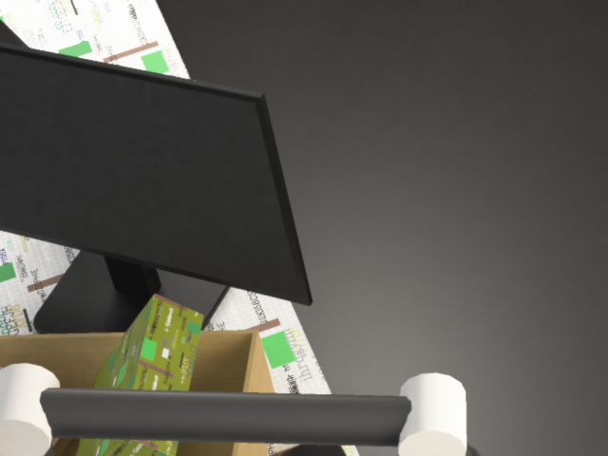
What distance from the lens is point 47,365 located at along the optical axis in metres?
2.246

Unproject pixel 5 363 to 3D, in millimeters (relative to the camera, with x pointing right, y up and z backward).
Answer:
(-356, -161, -2252)

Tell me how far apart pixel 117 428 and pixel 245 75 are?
2.044 m

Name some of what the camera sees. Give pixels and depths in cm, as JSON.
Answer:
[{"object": "monitor", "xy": [142, 189], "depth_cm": 219.9}]

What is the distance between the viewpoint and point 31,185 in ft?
7.524

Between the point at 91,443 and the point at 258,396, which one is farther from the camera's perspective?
the point at 91,443

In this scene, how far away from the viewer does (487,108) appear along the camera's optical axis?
350.9 cm

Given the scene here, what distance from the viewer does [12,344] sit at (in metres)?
2.224

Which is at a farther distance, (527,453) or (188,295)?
(527,453)

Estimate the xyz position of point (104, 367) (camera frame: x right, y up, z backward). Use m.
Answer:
(-0.227, -0.158, -2.142)

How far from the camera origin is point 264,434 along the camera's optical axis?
5.563 ft

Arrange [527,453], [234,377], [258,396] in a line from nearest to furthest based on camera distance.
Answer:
[258,396]
[234,377]
[527,453]

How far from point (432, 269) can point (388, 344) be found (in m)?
0.180

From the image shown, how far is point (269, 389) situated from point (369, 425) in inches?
21.09

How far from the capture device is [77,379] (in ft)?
7.412

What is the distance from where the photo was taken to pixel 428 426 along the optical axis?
65.60 inches

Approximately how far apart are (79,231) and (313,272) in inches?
39.92

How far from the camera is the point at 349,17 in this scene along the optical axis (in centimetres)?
376.1
